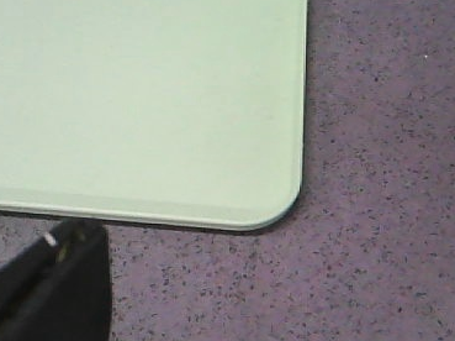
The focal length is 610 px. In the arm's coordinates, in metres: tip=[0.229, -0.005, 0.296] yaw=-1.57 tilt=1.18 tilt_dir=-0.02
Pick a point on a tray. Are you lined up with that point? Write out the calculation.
Tray: at (73, 77)
Where the gripper would land if lowered straight down: below the picture
Error right in the picture ≈ -0.133 m
Error up in the picture ≈ 0.238 m
Picture right, in the arm's axes = (cos(yaw), sin(yaw)) = (cos(-1.57), sin(-1.57)) = (0.001, -1.000)
Picture up, in the arm's axes = (-sin(yaw), cos(yaw)) = (1.000, 0.001)
Move = error right × picture right + error up × picture up = -0.133 × (0.001, -1.000) + 0.238 × (1.000, 0.001) = (0.238, 0.133) m
Goal = tip + move = (0.229, -0.005) + (0.238, 0.133) = (0.467, 0.128) m
Length of the move = √(0.238² + 0.133²) = 0.273 m
Lined up (within 0.02 m)? 0.273 ≥ 0.02, so no
